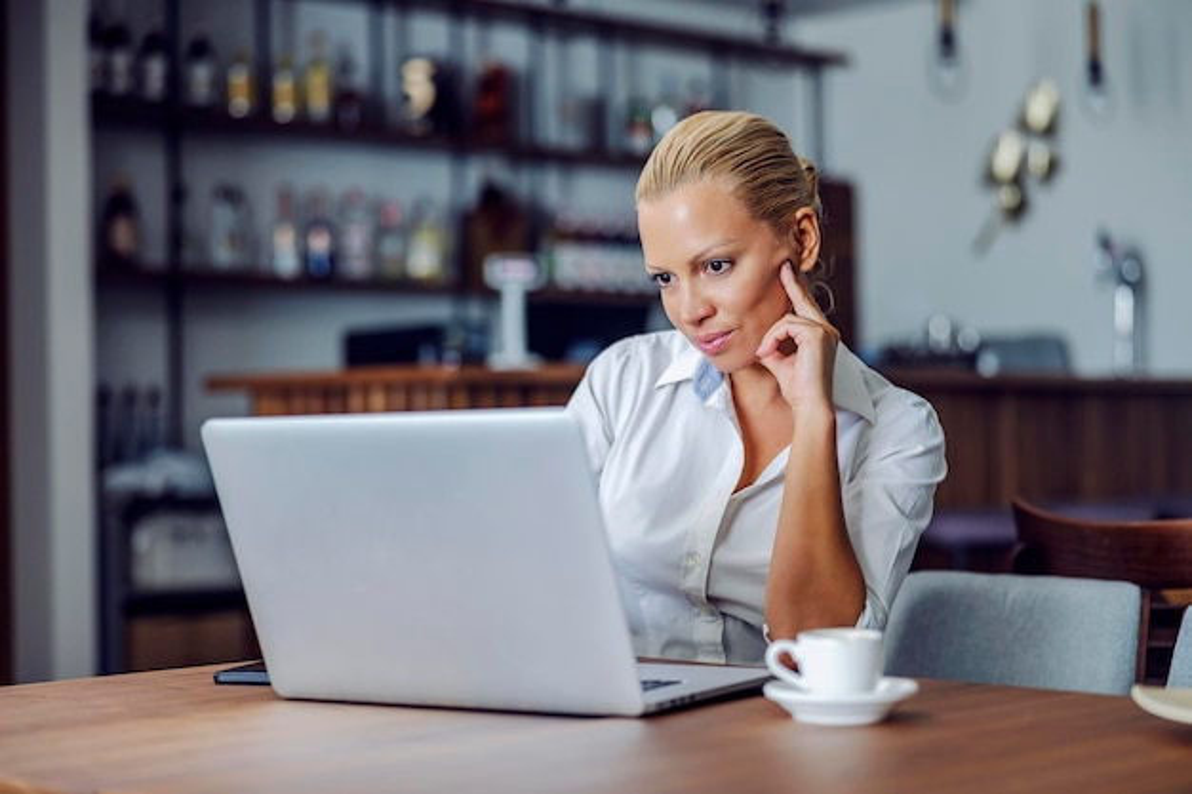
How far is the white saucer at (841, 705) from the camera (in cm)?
130.8
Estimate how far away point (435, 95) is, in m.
6.336
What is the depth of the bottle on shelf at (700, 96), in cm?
735.5
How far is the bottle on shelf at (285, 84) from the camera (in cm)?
593.4
